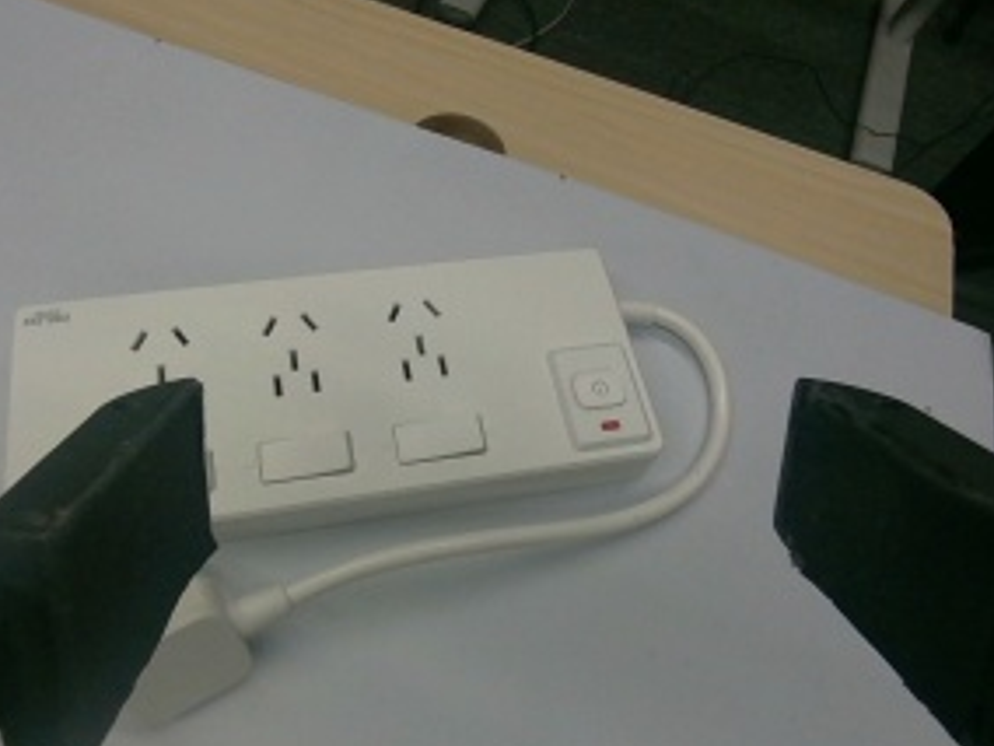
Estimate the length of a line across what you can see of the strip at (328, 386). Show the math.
Physical size ≈ 8.6 cm
Endpoints: (318, 278), (342, 518)
Apparent size = √((342 - 318)² + (518 - 278)²) = 241 px
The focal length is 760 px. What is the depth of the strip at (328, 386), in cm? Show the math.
Distance from the camera = focal length · physical size / apparent size = 760 · 8.6 / 241 = 27.1 cm
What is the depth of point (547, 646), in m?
0.25
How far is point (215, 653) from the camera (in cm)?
21.8
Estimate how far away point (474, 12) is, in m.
1.26
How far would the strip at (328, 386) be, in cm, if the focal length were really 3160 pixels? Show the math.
Distance from the camera = focal length · physical size / apparent size = 3160 · 8.6 / 241 = 112.8 cm
